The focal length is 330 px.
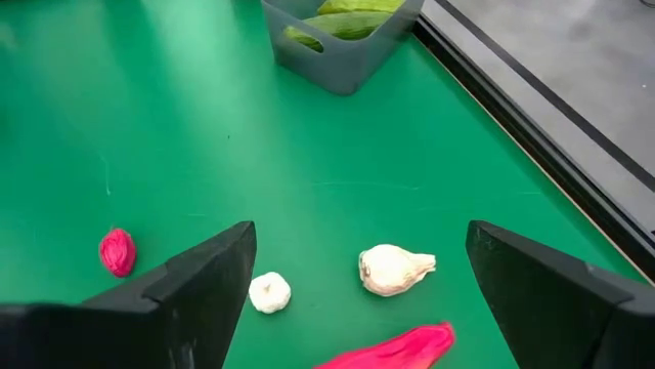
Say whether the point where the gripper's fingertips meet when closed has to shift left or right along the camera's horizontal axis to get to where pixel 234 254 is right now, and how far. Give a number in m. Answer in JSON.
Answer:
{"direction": "left", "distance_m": 0.035}

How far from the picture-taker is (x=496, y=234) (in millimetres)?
93

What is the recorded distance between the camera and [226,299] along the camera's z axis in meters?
0.084

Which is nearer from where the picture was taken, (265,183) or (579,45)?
(265,183)

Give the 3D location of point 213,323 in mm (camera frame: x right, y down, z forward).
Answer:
(-26, 32, 77)

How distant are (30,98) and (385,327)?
1.496 ft

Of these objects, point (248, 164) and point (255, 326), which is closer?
point (255, 326)

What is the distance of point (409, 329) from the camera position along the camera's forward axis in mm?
274

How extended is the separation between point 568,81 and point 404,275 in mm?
1985

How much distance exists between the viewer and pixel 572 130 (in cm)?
154.2

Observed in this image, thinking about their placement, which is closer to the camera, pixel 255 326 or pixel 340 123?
pixel 255 326

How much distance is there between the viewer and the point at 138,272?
286 mm

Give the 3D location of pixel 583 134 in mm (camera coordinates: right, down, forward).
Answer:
(1196, -230, 1534)

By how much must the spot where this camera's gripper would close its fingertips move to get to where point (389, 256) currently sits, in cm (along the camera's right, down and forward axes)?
(4.0, 4.0, 16.0)

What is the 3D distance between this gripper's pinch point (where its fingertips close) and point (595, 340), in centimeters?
6.3

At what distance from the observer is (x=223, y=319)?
3.24 inches

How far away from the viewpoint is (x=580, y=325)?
0.214ft

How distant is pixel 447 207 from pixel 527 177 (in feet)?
0.338

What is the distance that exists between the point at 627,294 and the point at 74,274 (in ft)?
1.166

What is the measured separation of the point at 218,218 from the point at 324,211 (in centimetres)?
10.1

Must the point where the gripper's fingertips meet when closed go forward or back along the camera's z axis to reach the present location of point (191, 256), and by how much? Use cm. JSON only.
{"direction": "back", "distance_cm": 3.1}

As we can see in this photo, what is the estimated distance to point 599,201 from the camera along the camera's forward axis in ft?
1.074

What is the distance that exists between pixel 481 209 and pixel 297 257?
0.190 metres

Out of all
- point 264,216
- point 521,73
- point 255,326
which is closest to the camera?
point 255,326

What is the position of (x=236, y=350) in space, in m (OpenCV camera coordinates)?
(-0.070, 0.130, 0.260)

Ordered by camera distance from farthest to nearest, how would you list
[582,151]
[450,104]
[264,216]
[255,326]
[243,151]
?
[582,151] → [450,104] → [243,151] → [264,216] → [255,326]

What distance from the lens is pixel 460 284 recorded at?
0.295 m
